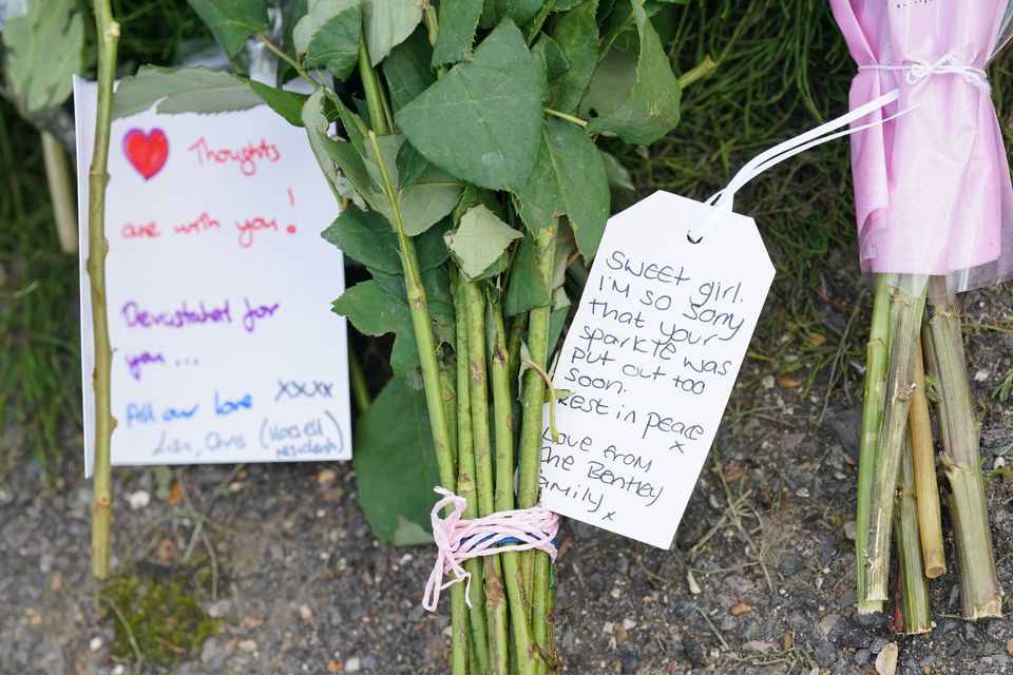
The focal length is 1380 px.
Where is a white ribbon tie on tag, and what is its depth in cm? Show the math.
Position in the image: (787, 152)
Edges: (686, 232), (935, 65)
Size in pixels = √((935 − 686)² + (232 − 65)²) = 300 px
Actual size ≈ 10.8 cm
Depth = focal length × actual size ÷ size in pixels = 1380 × 10.8 ÷ 300 = 49.7 cm
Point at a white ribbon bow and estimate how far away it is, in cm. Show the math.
Position in the image: (937, 70)
Edges: (858, 66), (988, 76)
Size in pixels = √((988 − 858)² + (76 − 66)²) = 130 px
Actual size ≈ 4.6 cm
Depth = focal length × actual size ÷ size in pixels = 1380 × 4.6 ÷ 130 = 48.8 cm
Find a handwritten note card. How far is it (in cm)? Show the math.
Position in the image: (214, 290)
Edges: (186, 116), (246, 461)
Size in pixels = √((246 − 186)² + (461 − 116)²) = 350 px
Actual size ≈ 15.0 cm
Depth = focal length × actual size ÷ size in pixels = 1380 × 15.0 ÷ 350 = 59.1 cm
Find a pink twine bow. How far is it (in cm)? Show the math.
Position in the image: (482, 540)
Edges: (436, 556), (556, 514)
Size in pixels = √((556 − 436)² + (556 − 514)²) = 127 px
Actual size ≈ 4.5 cm
Depth = focal length × actual size ÷ size in pixels = 1380 × 4.5 ÷ 127 = 48.9 cm
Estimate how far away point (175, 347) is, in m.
0.595
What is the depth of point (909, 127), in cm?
48.9
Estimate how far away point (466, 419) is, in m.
0.490
